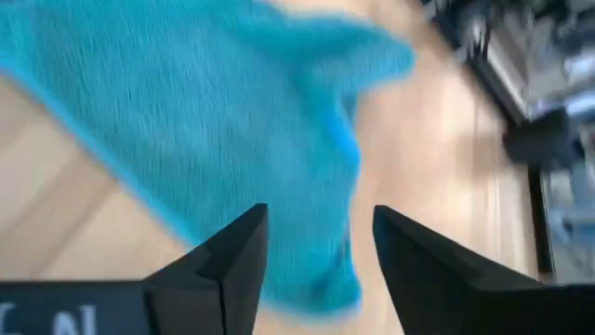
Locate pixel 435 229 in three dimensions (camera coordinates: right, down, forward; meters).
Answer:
(0.162, 0.073, 0.355)

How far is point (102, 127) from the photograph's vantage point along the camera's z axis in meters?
0.166

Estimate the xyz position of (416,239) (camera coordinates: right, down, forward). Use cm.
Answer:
(2.9, 1.8, 7.5)

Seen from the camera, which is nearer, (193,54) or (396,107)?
(193,54)

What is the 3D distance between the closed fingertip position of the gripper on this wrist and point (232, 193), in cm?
11.0

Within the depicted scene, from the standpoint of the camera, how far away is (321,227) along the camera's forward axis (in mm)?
244

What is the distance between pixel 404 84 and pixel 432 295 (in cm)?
38.0

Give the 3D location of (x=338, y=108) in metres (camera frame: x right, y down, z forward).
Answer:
(0.038, -0.057, 0.288)

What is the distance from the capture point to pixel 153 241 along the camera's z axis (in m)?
0.167

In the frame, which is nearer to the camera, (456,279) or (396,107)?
(456,279)

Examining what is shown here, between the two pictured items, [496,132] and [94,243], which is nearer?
[94,243]

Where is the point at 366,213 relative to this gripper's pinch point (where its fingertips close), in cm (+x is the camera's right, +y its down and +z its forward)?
(5.4, 2.5, 17.6)

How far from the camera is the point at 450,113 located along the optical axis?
472 millimetres

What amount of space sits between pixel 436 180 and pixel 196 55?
1.043 feet

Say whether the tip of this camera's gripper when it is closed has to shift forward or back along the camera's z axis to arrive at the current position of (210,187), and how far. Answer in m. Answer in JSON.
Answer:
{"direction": "forward", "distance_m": 0.086}

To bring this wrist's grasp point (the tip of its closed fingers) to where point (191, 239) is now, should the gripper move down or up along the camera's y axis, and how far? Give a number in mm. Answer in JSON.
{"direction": "down", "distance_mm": 24}

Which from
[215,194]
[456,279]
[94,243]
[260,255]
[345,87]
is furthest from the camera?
[345,87]

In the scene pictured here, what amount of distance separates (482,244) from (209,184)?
39.9 cm

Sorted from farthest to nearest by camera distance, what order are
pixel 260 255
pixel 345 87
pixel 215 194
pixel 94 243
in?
1. pixel 345 87
2. pixel 215 194
3. pixel 94 243
4. pixel 260 255

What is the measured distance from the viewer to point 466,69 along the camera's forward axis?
572 mm

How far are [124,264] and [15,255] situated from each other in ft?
0.142

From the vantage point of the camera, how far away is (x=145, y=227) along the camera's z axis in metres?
0.166

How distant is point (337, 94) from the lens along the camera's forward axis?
11.28 inches

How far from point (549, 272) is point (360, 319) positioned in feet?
1.604

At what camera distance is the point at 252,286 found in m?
0.077

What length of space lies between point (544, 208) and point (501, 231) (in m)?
0.213

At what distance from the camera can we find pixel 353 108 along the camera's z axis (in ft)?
1.039
